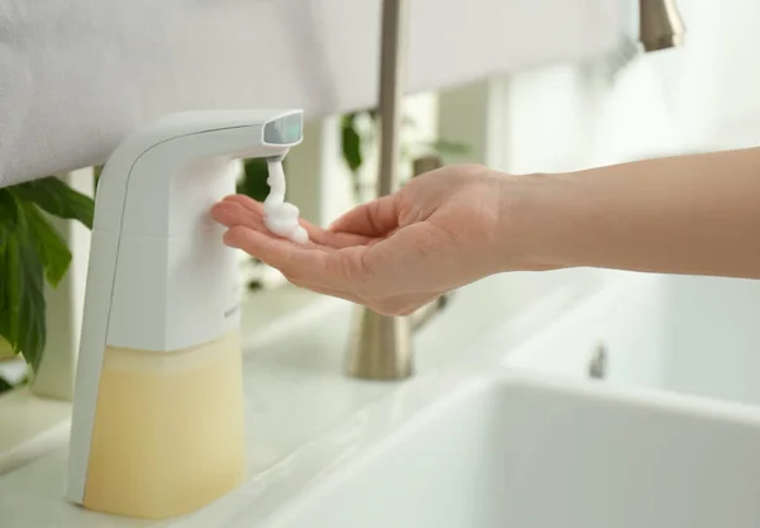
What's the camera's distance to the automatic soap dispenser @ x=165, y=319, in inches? 30.7 inches
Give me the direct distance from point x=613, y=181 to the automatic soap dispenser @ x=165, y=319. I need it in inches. 8.4 inches
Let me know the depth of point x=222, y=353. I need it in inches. 32.1 inches
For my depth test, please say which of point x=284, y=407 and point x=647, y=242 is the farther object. Point x=284, y=407
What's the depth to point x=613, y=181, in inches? 30.1 inches
